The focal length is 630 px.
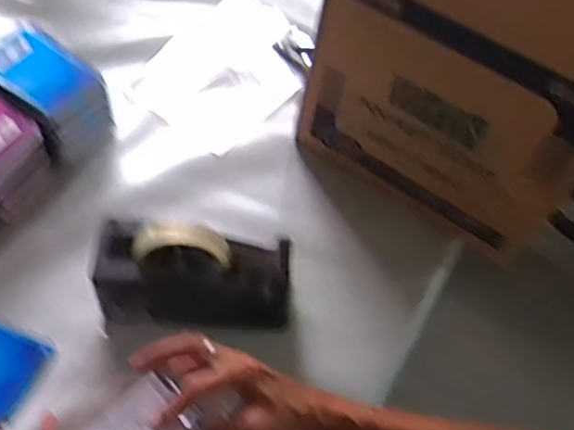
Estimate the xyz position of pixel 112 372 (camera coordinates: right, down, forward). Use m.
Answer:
(-0.183, 0.165, 0.648)

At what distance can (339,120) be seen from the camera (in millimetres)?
744

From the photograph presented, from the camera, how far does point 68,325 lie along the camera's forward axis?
0.655 metres

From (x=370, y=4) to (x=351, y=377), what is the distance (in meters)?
0.379

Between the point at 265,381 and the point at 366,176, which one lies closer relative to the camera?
the point at 265,381

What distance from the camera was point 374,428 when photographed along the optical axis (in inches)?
19.69

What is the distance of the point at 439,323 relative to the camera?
1.529m

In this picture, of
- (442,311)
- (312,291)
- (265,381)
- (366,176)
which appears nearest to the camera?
(265,381)

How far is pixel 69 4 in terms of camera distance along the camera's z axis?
913 millimetres

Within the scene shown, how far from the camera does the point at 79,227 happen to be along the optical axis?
71.7cm

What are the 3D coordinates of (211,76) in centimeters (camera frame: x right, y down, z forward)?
(-10.7, -19.6, 87.8)

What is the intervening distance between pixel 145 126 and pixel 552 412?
1.233 metres

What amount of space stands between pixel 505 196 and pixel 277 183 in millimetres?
263

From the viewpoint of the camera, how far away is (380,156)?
0.747 metres

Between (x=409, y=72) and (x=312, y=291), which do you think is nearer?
(x=409, y=72)

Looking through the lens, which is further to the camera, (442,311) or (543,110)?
(442,311)

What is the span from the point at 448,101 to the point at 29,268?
483mm

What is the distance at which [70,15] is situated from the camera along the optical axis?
2.997 feet

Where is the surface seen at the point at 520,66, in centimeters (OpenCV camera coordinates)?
(20.1, -12.9, 55.9)

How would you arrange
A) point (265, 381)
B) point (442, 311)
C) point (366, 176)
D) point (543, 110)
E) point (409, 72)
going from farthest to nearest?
point (442, 311) > point (366, 176) > point (409, 72) > point (543, 110) > point (265, 381)

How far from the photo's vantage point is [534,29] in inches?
20.67

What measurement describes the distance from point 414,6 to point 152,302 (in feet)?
1.248

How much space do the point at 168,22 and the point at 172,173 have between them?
28.9 centimetres
